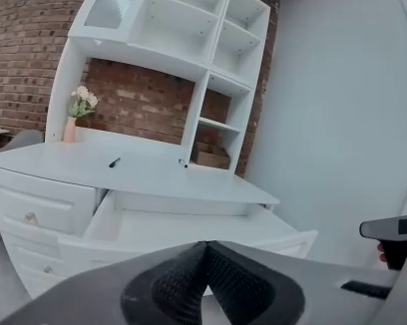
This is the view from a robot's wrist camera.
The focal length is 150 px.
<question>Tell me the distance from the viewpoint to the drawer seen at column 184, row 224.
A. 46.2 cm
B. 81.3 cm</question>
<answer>A.</answer>
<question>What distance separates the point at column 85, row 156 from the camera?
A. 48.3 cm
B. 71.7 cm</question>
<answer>A.</answer>
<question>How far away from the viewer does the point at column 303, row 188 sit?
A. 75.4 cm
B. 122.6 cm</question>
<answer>A.</answer>
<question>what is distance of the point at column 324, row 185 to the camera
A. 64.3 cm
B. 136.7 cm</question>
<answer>A.</answer>
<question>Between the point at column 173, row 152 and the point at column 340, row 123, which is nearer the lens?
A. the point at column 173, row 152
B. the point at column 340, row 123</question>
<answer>B.</answer>
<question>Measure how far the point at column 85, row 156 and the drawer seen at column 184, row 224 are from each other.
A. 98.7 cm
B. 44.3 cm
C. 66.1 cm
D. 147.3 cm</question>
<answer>B.</answer>
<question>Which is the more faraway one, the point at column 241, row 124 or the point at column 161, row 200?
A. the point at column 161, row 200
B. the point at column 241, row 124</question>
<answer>B.</answer>
